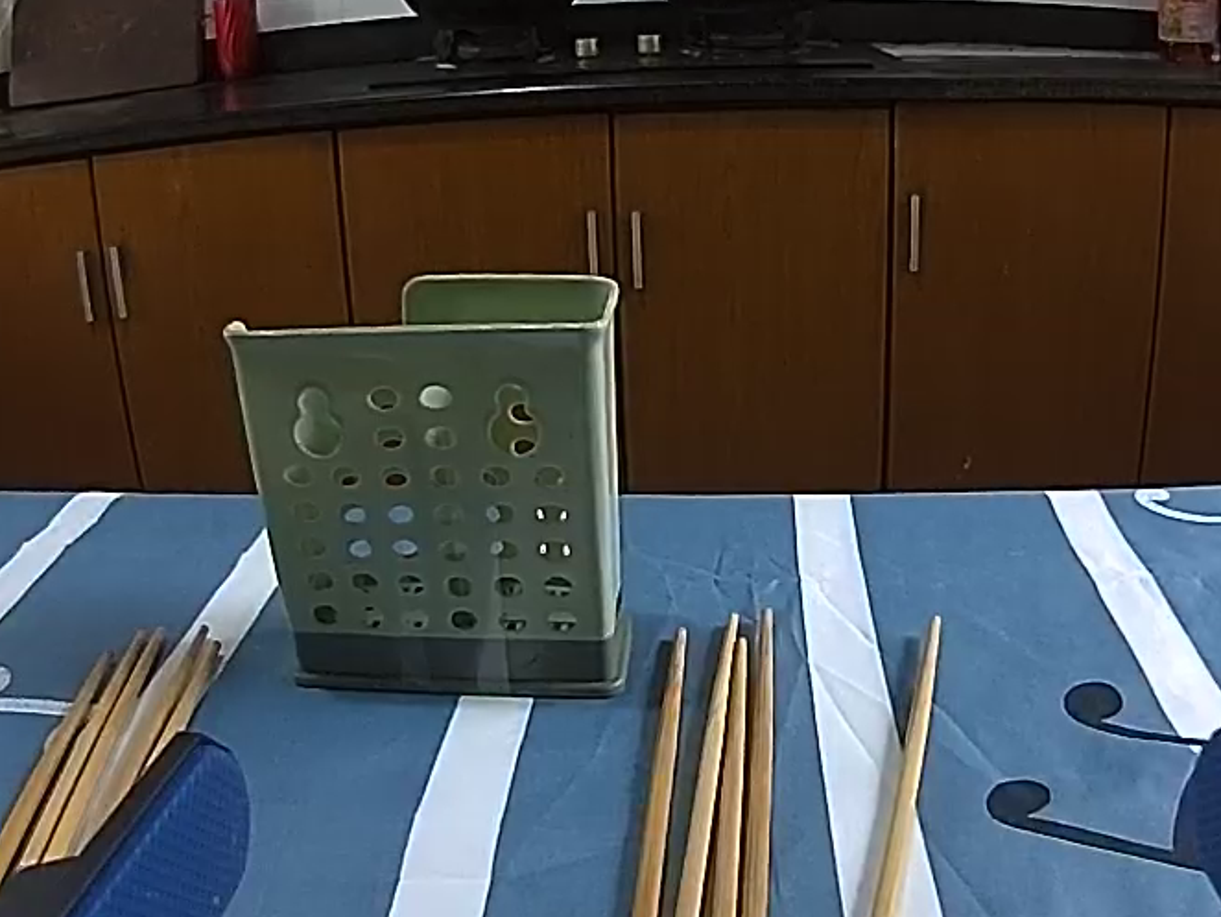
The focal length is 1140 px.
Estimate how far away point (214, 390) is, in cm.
156.2
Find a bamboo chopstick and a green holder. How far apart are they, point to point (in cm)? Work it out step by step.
Bamboo chopstick: at (668, 729), depth ≈ 38.4 cm
Green holder: at (432, 464), depth ≈ 37.9 cm
Difference across the image ≈ 12.2 cm
Depth difference = 38.4 - 37.9 = 0.5 cm
Distance = √(difference across the image² + depth difference²) = √(12.2² + 0.5²) = 12.2 cm
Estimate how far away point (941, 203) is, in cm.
154.8
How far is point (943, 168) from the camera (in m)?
1.533
